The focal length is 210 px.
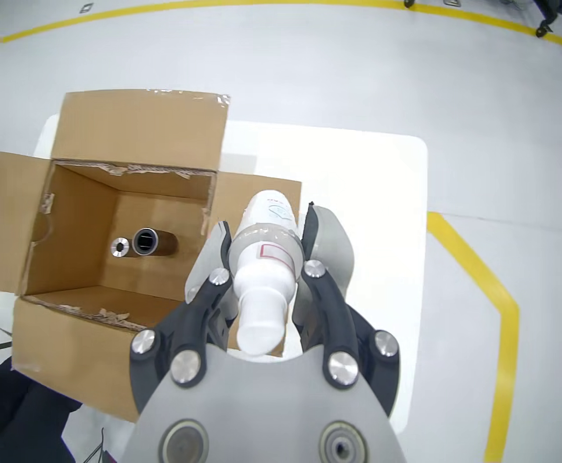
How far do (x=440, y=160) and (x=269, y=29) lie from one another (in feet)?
4.448

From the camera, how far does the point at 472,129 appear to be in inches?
42.19

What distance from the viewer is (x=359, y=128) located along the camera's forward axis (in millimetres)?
1130

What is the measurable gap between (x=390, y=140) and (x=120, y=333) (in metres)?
0.590

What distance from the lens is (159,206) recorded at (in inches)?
18.07

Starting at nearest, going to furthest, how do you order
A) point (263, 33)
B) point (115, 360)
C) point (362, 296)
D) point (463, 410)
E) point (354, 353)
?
point (354, 353) → point (115, 360) → point (362, 296) → point (463, 410) → point (263, 33)

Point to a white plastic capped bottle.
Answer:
(263, 258)

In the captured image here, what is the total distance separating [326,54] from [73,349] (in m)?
1.687

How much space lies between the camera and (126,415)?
0.252 meters

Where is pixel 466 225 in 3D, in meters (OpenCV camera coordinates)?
(0.914, 0.022, 0.933)

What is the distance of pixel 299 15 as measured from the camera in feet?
4.411

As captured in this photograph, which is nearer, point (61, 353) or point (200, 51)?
point (61, 353)

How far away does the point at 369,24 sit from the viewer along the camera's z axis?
4.219 ft

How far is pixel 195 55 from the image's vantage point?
1.346m

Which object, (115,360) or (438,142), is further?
(438,142)

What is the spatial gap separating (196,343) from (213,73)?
1613mm

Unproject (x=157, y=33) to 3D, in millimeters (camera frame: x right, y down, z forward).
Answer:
(-844, -1366, 1421)

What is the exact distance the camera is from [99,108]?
1.056ft
